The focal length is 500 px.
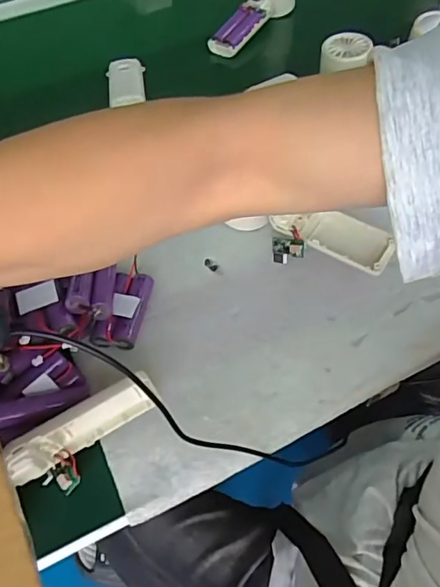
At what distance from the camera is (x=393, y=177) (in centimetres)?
20.8

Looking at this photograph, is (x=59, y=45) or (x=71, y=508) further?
(x=59, y=45)

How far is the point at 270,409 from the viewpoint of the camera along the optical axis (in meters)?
0.372

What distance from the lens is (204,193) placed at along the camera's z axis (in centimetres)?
24.5

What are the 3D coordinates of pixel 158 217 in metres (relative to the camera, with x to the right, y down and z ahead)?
(-0.031, -0.038, 0.248)

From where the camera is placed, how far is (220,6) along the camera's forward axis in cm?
88.5

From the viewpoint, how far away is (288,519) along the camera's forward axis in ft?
1.532

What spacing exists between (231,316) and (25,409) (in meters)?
0.175

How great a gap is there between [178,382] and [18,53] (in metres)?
0.681

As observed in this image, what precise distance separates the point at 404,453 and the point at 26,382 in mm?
316

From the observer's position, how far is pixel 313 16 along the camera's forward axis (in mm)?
734

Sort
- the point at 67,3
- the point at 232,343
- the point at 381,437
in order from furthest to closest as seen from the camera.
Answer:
the point at 67,3, the point at 381,437, the point at 232,343

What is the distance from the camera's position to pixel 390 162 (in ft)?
0.674

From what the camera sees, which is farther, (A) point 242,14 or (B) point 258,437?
(A) point 242,14

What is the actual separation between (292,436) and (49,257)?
218 millimetres

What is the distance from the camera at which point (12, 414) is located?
0.347 meters

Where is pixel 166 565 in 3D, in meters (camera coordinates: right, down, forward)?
(-0.052, 0.265, 0.496)

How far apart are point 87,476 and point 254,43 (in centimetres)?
59.3

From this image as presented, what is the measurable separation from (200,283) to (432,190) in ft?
0.859

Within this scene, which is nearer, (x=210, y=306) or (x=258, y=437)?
(x=258, y=437)

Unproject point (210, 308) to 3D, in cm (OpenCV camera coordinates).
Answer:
(-0.8, 1.3, 43.0)

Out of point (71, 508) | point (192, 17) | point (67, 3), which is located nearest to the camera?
point (71, 508)

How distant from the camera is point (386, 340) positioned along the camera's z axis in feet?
1.305
